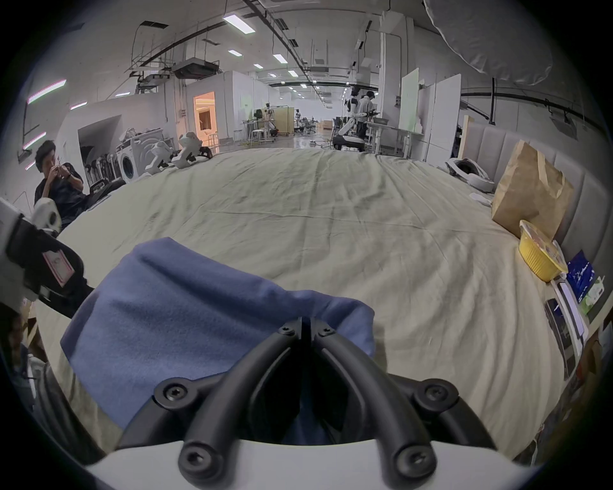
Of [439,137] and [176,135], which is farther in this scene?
[176,135]

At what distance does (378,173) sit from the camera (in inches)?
19.83

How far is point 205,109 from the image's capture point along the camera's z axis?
5.02 metres

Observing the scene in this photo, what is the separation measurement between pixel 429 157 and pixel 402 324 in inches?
142.45

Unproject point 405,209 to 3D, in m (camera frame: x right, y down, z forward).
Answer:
(0.193, -0.069, 0.314)

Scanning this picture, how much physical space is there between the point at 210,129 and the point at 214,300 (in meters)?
7.91

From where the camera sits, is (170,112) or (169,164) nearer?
(169,164)

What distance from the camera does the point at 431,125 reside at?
2.29m

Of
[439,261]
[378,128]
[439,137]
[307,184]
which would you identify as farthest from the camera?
[378,128]

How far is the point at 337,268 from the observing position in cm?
19.2

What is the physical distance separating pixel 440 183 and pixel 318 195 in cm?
49.6

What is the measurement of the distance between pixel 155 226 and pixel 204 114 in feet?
26.06

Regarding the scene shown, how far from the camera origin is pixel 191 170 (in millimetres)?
591

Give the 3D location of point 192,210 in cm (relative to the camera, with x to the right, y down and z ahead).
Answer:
(-21.5, -6.7, 29.7)

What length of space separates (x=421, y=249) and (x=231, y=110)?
7438 millimetres

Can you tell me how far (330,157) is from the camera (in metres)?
0.67

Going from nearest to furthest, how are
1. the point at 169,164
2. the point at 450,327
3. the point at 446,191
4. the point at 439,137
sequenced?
1. the point at 450,327
2. the point at 446,191
3. the point at 169,164
4. the point at 439,137

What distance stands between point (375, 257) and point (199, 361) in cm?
20.8

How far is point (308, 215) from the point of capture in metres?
0.28

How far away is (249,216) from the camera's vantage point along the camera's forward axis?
27.7cm

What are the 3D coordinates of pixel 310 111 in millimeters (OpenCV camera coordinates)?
(135, -4896, 5473)

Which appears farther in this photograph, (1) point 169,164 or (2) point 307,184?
(1) point 169,164

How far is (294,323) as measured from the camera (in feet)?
0.31
